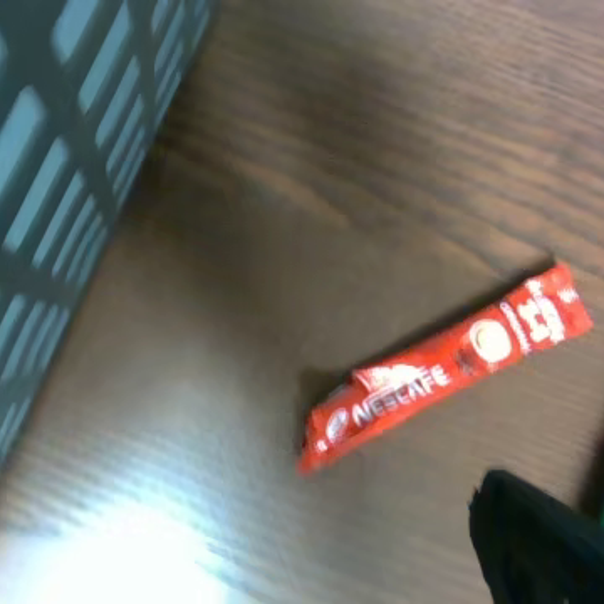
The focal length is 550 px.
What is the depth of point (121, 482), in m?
0.255
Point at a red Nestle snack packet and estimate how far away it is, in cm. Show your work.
Position in the image: (536, 317)
Edge pixels: (305, 433), (576, 295)
Apparent size = sqrt((576 - 305)^2 + (433 - 295)^2) = 304 px
Physical size ≈ 14.5 cm
Depth = focal length * physical size / apparent size = 550 * 14.5 / 304 = 26.2 cm
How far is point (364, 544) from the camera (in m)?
0.252
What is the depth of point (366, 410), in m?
0.247
